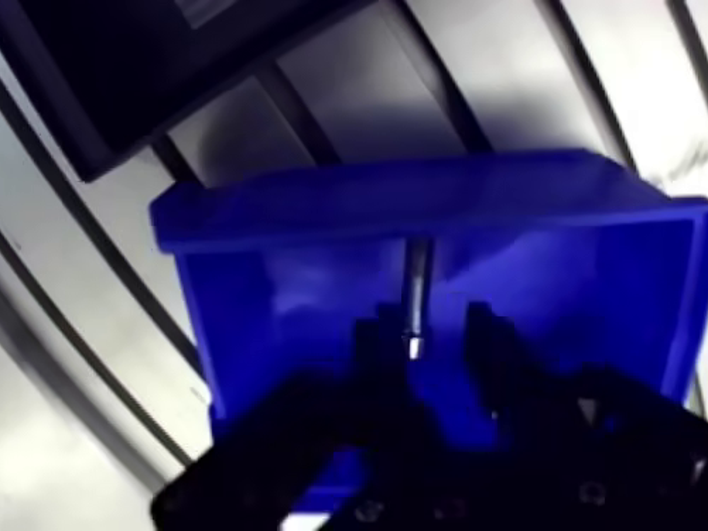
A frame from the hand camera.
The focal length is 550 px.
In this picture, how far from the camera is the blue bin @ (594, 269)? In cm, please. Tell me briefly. The blue bin @ (594, 269) lies at roughly 20.3 centimeters from the camera.
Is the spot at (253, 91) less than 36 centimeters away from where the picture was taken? yes
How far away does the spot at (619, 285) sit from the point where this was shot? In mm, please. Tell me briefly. The camera is separated from the spot at (619, 285) by 180 millimeters.
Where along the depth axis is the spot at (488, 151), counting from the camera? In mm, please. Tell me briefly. From the lens, the spot at (488, 151) is about 196 millimeters away.
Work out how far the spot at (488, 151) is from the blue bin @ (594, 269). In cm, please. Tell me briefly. The distance from the spot at (488, 151) to the blue bin @ (594, 269) is 6.4 centimeters.
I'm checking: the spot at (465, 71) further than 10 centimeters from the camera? yes
